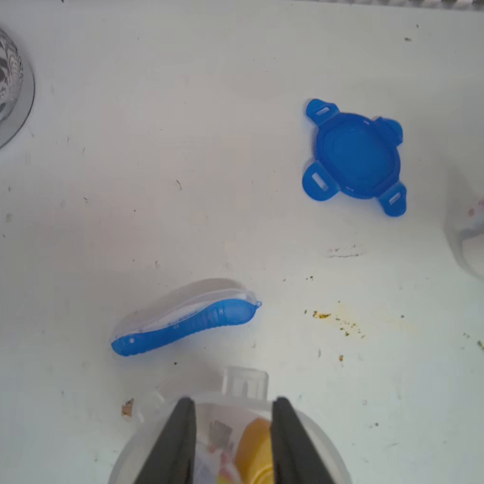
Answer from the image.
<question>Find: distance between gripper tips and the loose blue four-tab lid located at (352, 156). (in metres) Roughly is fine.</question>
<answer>Approx. 0.27m</answer>
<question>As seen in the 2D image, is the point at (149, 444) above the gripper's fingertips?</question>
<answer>No</answer>
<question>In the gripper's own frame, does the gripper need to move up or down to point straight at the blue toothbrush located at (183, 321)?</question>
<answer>Down</answer>
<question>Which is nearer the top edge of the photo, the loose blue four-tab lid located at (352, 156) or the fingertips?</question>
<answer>The loose blue four-tab lid located at (352, 156)</answer>
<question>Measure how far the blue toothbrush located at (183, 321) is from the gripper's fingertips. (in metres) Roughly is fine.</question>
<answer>Approx. 0.14m</answer>
